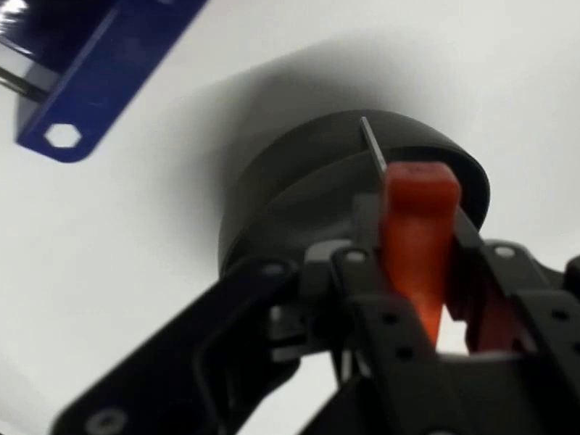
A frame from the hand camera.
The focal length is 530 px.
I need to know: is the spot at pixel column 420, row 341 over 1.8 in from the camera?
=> yes
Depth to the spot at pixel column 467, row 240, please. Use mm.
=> around 139 mm
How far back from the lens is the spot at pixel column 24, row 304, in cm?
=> around 35.3 cm
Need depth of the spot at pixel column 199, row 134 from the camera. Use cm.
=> around 31.7 cm
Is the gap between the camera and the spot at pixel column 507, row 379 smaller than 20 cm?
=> yes
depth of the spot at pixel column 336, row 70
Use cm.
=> around 31.3 cm
